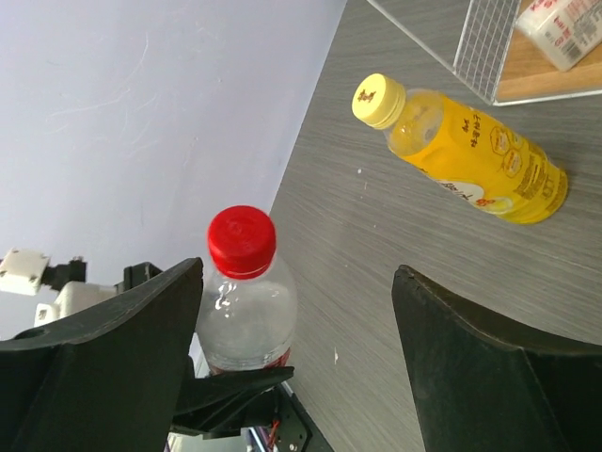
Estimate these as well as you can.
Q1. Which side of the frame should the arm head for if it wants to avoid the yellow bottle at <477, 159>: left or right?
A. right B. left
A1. B

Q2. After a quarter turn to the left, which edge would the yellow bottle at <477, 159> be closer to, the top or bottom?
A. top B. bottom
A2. A

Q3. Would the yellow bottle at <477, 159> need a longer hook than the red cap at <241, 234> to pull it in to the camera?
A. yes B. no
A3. A

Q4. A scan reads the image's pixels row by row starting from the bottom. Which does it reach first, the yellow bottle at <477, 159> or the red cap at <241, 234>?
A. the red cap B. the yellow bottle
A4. A

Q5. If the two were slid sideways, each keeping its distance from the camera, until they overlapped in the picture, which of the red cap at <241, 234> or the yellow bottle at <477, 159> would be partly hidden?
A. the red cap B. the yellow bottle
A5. B

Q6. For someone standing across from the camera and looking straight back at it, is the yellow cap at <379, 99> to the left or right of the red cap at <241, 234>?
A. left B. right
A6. A

